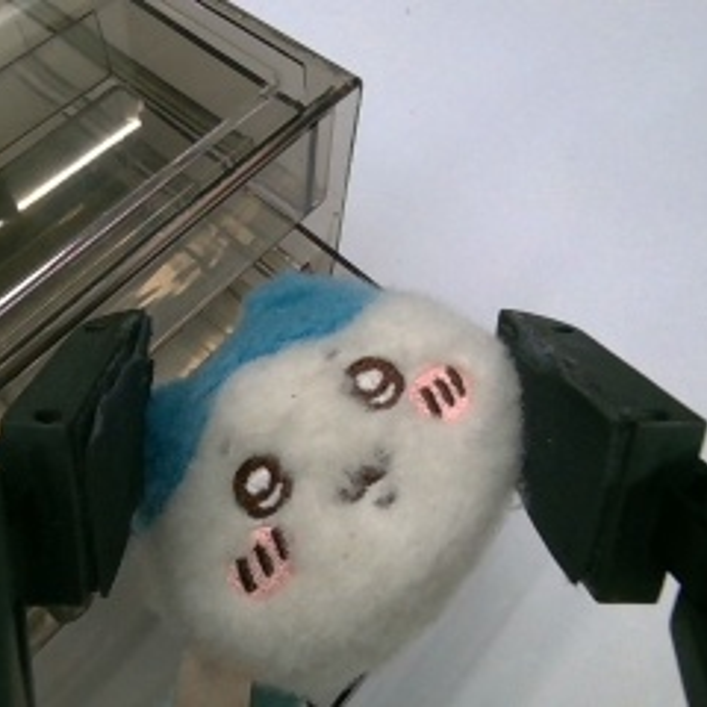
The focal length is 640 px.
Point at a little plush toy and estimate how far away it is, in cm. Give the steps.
Pixel: (334, 446)
Endpoints: (223, 664), (407, 295)
Size in pixels = sqrt((407 - 223)^2 + (664 - 295)^2) = 412 px
True size: about 5.2 cm
Distance = focal length * true size / size in pixels = 640 * 5.2 / 412 = 8.1 cm
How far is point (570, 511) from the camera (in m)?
0.08
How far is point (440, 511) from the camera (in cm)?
7.4
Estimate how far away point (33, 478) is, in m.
0.07
